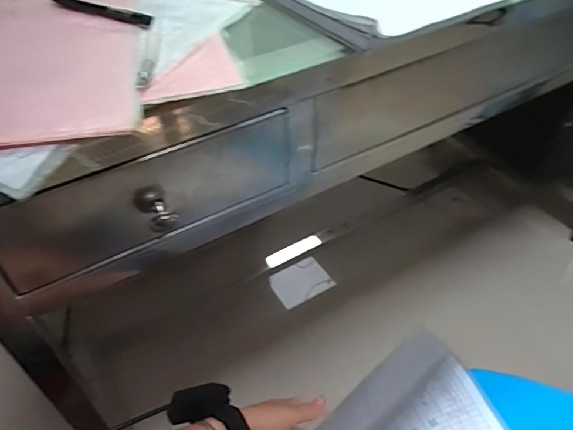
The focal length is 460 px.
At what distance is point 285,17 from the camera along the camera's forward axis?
16.95 inches

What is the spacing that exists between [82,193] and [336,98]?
9.24 inches

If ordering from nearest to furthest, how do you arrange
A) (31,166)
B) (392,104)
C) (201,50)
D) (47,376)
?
(31,166) < (201,50) < (47,376) < (392,104)

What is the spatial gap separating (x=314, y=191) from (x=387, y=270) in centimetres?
78.3

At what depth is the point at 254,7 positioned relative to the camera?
44.9cm

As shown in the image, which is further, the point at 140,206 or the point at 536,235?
the point at 536,235

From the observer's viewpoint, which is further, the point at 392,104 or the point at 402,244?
the point at 402,244

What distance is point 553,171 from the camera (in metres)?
1.204

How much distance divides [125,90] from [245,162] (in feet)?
0.392

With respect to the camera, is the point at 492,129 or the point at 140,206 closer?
the point at 140,206

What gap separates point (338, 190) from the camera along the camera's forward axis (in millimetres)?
1216

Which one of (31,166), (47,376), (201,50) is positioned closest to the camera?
(31,166)

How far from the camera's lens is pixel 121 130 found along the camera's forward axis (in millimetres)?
294

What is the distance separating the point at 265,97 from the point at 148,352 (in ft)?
2.546

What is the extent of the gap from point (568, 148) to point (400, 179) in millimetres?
496

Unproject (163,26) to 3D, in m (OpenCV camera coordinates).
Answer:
(-0.111, -0.171, 0.415)

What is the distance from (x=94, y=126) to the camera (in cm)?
29.3

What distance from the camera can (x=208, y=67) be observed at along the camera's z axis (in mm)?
359

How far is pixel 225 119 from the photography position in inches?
14.49

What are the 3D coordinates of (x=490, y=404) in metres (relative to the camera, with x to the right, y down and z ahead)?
(0.204, 0.190, 0.461)

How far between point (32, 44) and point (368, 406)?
525 mm

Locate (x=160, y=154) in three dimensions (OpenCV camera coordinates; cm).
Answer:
(-9.8, -4.7, 35.6)

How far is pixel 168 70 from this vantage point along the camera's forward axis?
1.174ft
